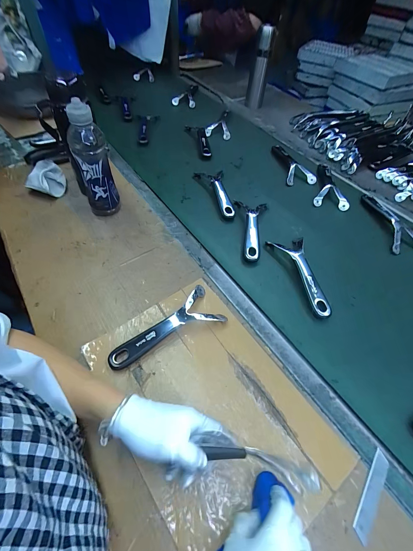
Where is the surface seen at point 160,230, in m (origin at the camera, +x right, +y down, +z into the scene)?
(-0.106, -0.103, 0.580)

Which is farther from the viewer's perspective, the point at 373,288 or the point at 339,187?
the point at 339,187

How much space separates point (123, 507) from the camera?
30.6 centimetres

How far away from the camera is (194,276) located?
1.671ft

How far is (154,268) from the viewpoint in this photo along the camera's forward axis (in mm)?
516

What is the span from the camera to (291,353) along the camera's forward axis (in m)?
0.42

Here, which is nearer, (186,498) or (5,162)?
(186,498)

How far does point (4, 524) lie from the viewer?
0.15 metres

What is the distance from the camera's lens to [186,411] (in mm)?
306

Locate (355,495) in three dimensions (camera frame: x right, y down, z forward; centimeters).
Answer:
(18.9, 27.9, 32.0)

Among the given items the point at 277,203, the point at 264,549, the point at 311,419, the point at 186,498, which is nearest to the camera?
the point at 264,549

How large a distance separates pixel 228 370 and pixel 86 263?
354 mm

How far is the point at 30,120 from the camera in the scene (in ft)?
2.78

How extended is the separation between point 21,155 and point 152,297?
62.9cm

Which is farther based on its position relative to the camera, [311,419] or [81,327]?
[81,327]

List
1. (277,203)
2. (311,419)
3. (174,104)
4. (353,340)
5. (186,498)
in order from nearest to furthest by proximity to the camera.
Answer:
(186,498)
(311,419)
(353,340)
(277,203)
(174,104)

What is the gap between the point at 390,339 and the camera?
448mm

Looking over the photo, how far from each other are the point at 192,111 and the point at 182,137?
271 millimetres

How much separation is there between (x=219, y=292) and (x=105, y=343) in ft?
0.73

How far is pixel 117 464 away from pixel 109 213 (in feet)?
1.60

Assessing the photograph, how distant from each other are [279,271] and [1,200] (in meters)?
0.71

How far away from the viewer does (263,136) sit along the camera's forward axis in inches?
35.82

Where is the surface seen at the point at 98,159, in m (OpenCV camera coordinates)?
(-0.218, -0.232, 0.507)
